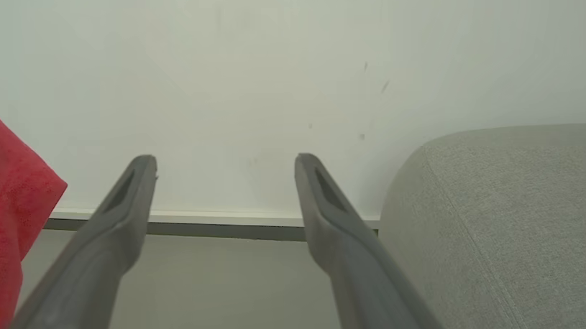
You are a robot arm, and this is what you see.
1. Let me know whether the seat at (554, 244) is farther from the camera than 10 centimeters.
yes
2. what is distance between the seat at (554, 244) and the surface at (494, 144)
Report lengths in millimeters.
159 millimeters
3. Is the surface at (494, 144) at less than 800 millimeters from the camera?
yes
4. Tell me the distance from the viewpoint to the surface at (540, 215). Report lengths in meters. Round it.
0.33 meters
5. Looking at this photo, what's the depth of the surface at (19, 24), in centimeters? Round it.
55 centimeters
